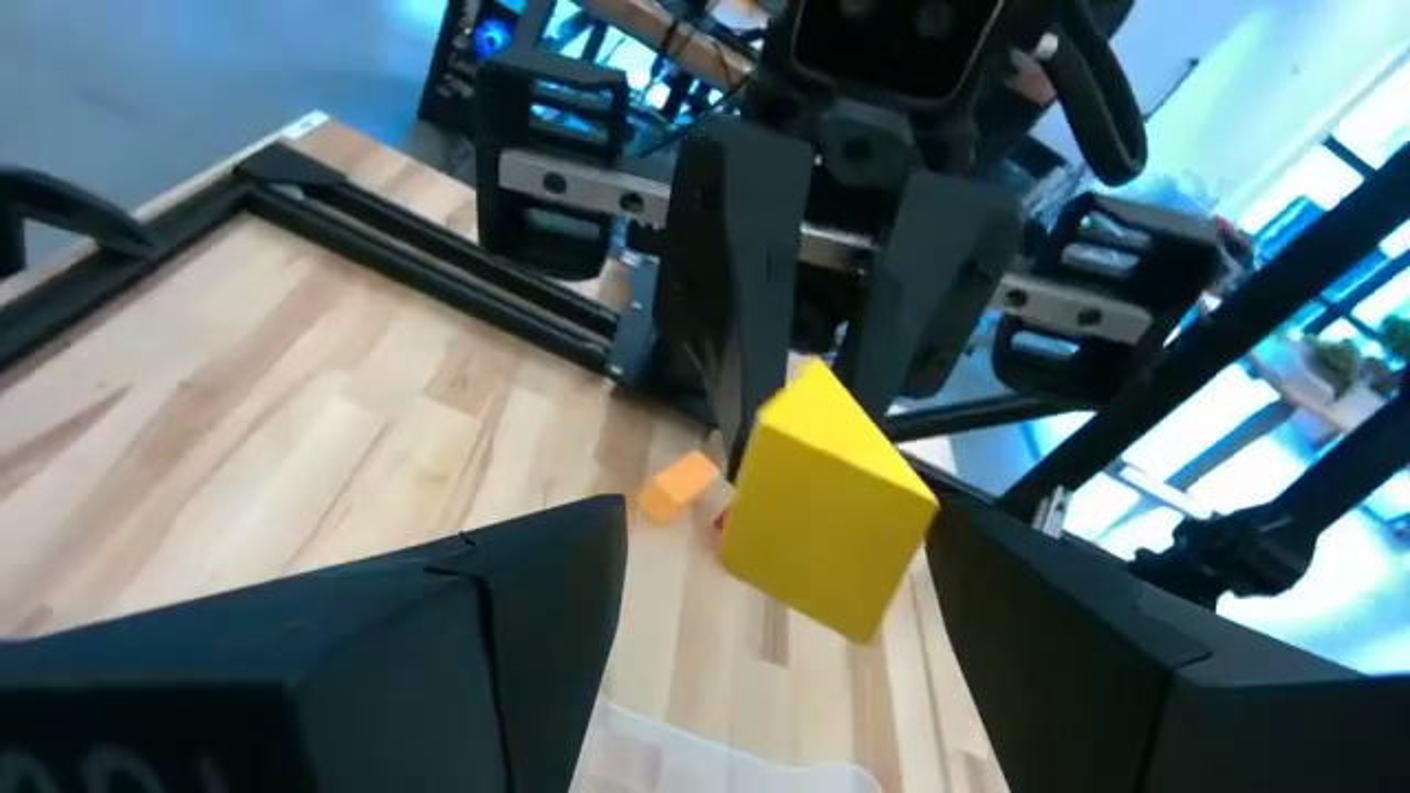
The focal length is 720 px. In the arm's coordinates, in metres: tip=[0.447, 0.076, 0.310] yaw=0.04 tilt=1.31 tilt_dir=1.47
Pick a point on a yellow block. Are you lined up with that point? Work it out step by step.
Yellow block: pixel (833, 507)
Where the gripper would land if it went straight down: (778, 528)
Gap right in the image ≈ 0.005 m
Gap up in the image ≈ 0.001 m
Image right, in the arm's axes = (cos(yaw), sin(yaw)) = (cos(0.04), sin(0.04)) = (0.999, 0.040)
Image up, in the arm's axes = (-sin(yaw), cos(yaw)) = (-0.040, 0.999)
Move = gap right × image right + gap up × image up = 0.005 × (0.999, 0.040) + 0.001 × (-0.040, 0.999) = (0.005, 0.001) m
Target = tip + move = (0.447, 0.076) + (0.005, 0.001) = (0.452, 0.077) m
Distance to move = √(0.005² + 0.001²) = 0.005 m
Lined up (within 0.02 m)? 0.005 < 0.02, so yes
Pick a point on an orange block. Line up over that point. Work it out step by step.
Orange block: pixel (677, 485)
Where the gripper would land if it went straight down: (778, 528)
Gap right in the image ≈ 0.102 m (as if seen from straight overhead; perspective puts the point's pixel left of the landing spot)
Gap up in the image ≈ 0.313 m
Image right, in the arm's axes = (cos(yaw), sin(yaw)) = (cos(0.04), sin(0.04)) = (0.999, 0.040)
Image up, in the arm's axes = (-sin(yaw), cos(yaw)) = (-0.040, 0.999)
Move = gap right × image right + gap up × image up = 0.102 × (0.999, 0.040) + 0.313 × (-0.040, 0.999) = (0.089, 0.317) m
Target = tip + move = (0.447, 0.076) + (0.089, 0.317) = (0.536, 0.393) m
Distance to move = √(0.089² + 0.317²) = 0.329 m
Lined up to begin with (within 0.02 m)? 0.329 ≥ 0.02, so no
